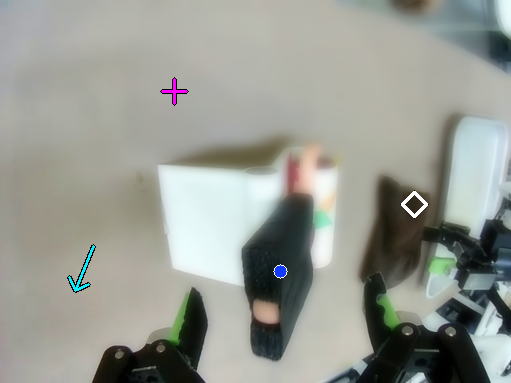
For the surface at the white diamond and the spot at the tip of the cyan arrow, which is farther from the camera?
the surface at the white diamond
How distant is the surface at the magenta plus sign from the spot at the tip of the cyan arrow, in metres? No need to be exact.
approx. 0.21 m
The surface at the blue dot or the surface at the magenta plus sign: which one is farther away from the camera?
the surface at the magenta plus sign
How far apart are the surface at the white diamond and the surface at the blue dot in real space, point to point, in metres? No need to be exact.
approx. 0.34 m
